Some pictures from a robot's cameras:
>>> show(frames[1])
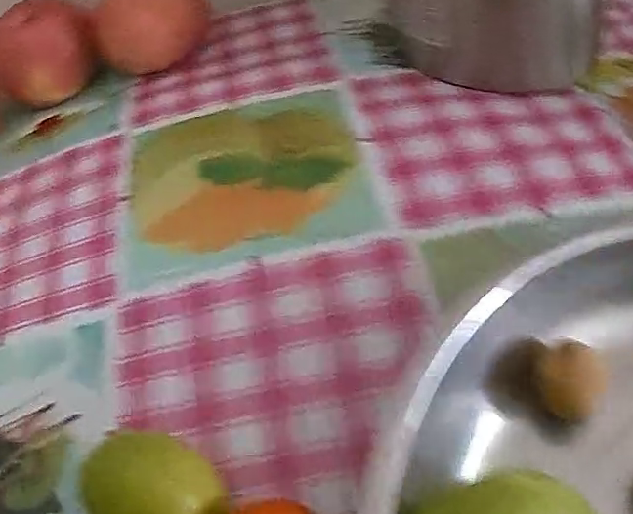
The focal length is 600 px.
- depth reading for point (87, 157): 13 inches.
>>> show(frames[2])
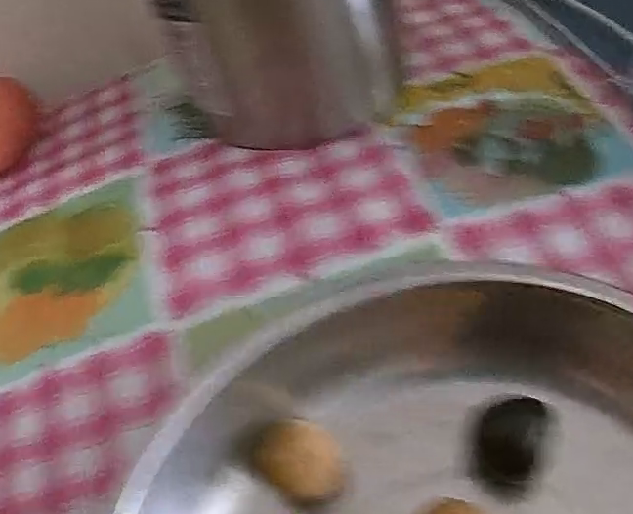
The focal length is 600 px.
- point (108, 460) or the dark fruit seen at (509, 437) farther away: Point (108, 460).
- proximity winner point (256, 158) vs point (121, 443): Point (121, 443).
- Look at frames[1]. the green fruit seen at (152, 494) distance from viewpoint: 6 inches.
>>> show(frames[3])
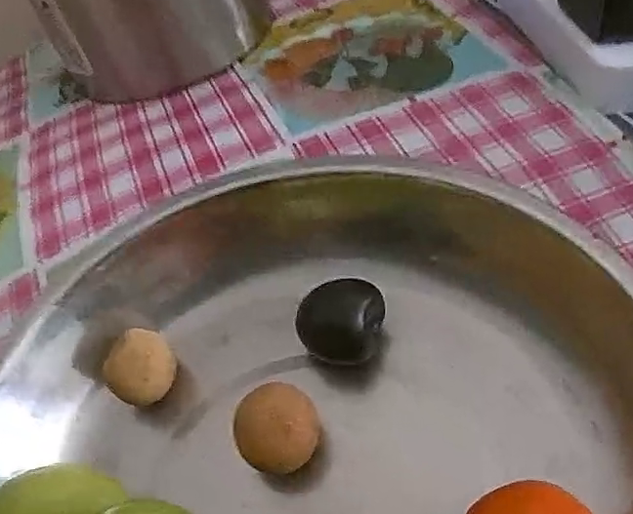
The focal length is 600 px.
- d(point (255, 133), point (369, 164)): 4 inches.
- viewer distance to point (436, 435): 7 inches.
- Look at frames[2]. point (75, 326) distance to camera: 10 inches.
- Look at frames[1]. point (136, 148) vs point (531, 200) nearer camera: Point (531, 200).
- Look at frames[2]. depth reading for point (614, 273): 9 inches.
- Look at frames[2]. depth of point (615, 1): 15 inches.
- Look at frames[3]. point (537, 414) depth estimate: 7 inches.
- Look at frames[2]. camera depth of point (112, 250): 11 inches.
